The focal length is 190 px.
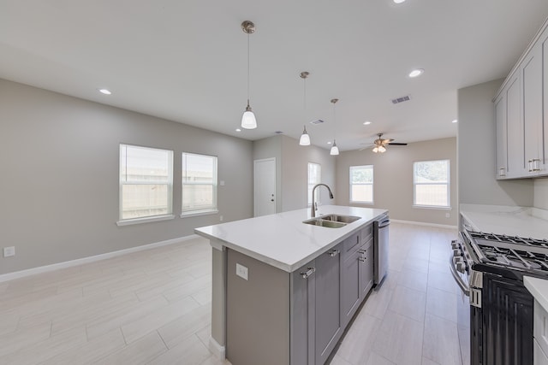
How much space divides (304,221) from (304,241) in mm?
767

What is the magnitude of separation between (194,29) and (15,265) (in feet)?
13.0

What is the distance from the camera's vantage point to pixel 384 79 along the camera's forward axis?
8.27ft

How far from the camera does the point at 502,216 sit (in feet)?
7.53

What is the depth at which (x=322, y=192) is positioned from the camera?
7.14 m

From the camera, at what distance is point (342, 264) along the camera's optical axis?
1.56 m

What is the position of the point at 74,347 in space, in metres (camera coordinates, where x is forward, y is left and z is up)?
(1.55, 1.64, -1.35)

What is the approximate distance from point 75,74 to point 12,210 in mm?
2087

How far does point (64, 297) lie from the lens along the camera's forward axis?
2215 mm

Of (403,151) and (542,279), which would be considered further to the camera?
(403,151)

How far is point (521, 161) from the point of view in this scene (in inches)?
72.6

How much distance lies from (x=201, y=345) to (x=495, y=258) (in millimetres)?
2106

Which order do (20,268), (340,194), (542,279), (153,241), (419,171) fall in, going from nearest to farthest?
(542,279)
(20,268)
(153,241)
(419,171)
(340,194)

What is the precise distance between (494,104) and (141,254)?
19.6ft

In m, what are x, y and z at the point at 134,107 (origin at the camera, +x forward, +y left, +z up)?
(3.49, 2.56, 1.39)

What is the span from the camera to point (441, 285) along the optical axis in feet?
8.13

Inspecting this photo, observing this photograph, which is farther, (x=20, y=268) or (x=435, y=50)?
(x=20, y=268)

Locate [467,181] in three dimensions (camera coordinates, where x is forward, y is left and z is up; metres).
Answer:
(2.66, -2.71, 0.01)

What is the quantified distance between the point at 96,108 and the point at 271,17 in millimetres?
3465

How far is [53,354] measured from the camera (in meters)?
1.49

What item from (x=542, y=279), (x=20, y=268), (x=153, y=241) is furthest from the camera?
(x=153, y=241)

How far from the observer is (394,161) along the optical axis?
644 centimetres

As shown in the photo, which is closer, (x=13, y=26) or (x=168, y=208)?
(x=13, y=26)
